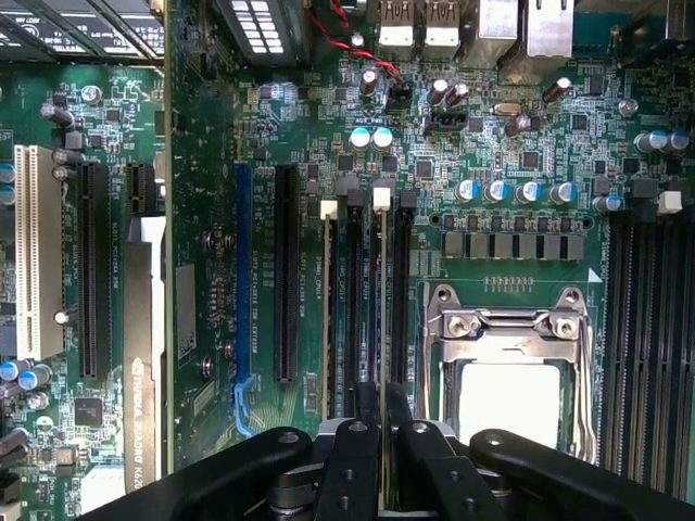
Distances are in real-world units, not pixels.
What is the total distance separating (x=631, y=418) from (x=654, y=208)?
0.092 m

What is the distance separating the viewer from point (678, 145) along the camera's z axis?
6.90 inches

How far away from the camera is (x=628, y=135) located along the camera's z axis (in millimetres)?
183

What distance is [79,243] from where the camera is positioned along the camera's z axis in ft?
0.578

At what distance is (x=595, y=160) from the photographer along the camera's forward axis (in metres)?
0.183

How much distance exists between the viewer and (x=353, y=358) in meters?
0.182

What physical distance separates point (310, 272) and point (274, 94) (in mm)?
77

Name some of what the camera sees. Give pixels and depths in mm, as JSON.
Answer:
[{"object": "green motherboard", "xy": [206, 217], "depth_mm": 138}, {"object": "metal processor socket", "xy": [510, 359], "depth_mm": 181}]

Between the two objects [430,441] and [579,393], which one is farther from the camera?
[579,393]

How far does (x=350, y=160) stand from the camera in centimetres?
18.1

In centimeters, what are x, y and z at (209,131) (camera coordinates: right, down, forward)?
(-4.5, -4.4, 13.9)

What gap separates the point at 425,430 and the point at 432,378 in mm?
74

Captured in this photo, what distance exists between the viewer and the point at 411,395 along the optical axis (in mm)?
185

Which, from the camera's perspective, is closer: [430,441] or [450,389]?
[430,441]

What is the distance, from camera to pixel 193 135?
12.6cm

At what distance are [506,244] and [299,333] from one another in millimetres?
96

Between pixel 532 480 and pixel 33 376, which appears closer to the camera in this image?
pixel 532 480

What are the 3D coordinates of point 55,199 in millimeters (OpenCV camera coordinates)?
(-121, -28, 176)
